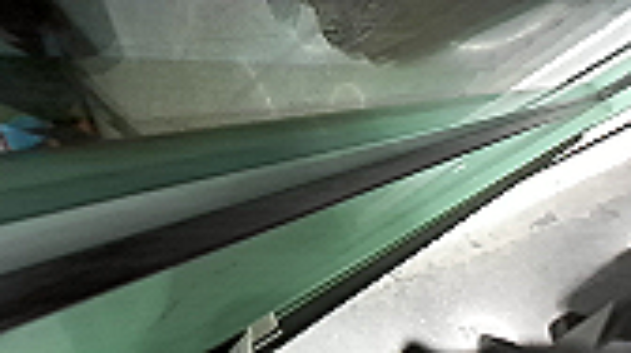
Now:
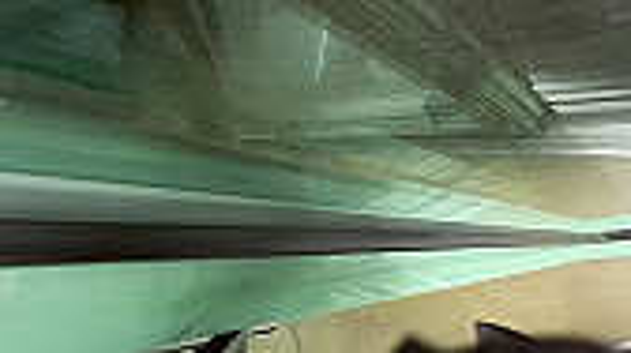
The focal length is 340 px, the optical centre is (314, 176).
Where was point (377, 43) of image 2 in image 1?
out of view
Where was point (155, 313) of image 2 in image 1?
out of view
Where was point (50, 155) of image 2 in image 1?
out of view
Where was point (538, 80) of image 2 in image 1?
out of view
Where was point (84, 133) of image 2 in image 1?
out of view
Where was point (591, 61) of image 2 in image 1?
out of view
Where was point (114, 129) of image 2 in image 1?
out of view
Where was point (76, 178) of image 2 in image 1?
out of view
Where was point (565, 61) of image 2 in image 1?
out of view
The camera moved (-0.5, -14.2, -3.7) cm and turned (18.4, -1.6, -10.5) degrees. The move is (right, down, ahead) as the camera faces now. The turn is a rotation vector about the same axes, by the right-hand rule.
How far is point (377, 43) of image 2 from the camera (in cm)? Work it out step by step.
Match in image 1: out of view, so can't triangulate
Depth by eye ≈ 11.8 cm
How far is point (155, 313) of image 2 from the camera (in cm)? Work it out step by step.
Match in image 1: out of view, so can't triangulate
Depth by eye ≈ 12.4 cm
